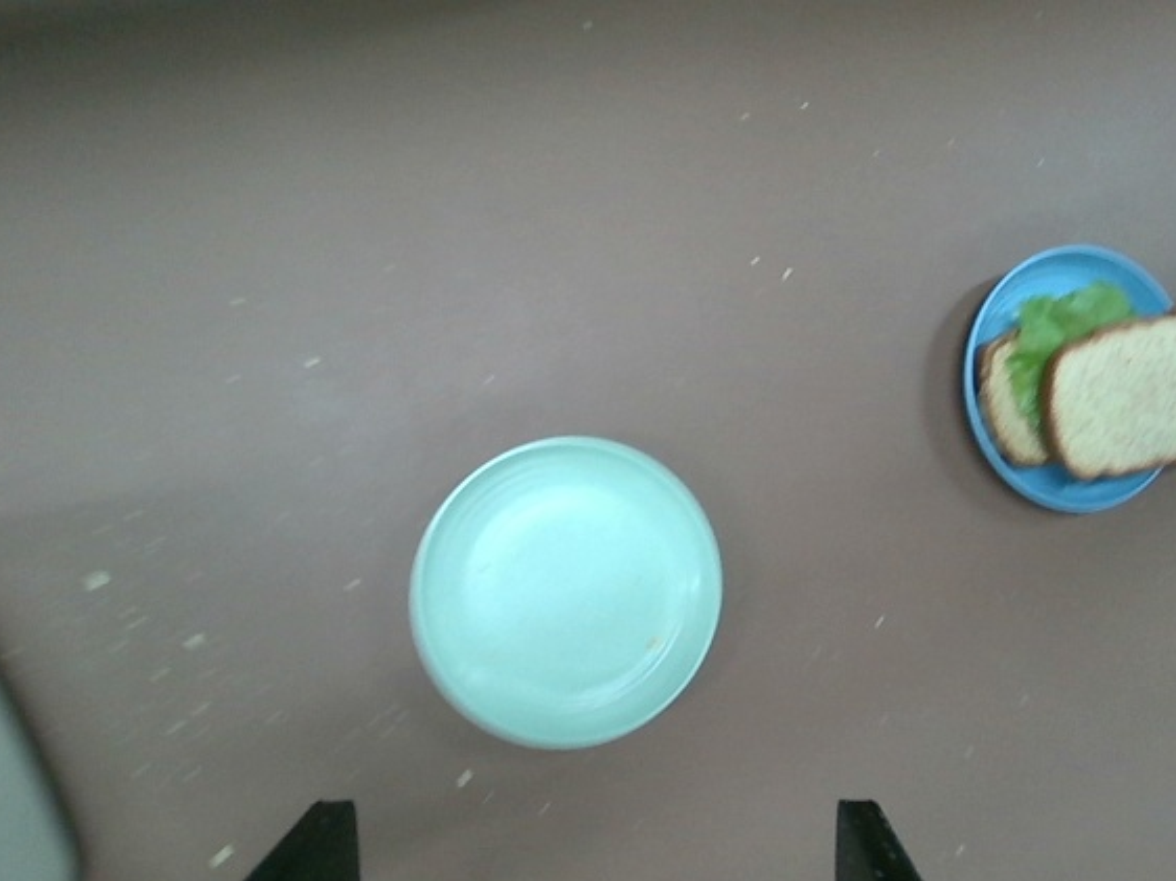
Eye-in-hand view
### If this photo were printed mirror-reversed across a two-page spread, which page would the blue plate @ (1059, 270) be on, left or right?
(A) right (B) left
B

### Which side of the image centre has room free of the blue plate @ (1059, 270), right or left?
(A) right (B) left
B

